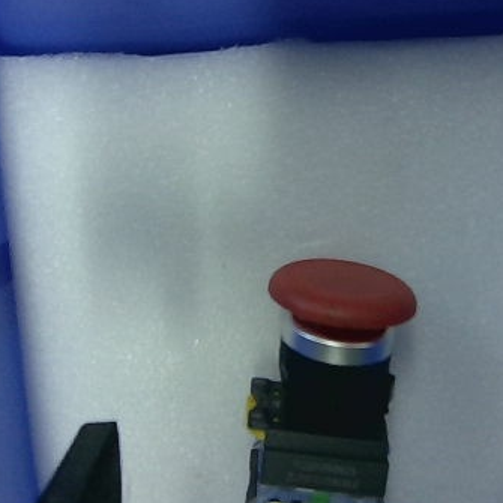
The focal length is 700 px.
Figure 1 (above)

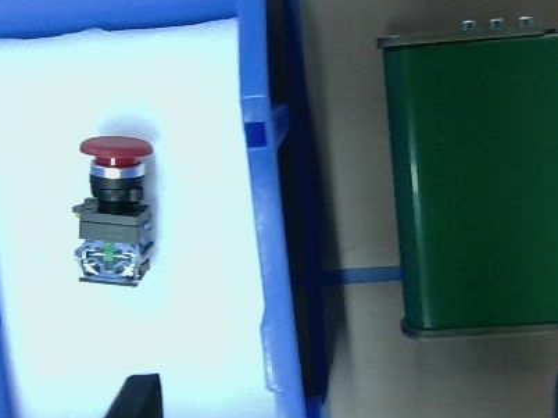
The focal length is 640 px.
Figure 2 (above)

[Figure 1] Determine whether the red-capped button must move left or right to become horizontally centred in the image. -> left
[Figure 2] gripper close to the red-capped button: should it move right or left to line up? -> left
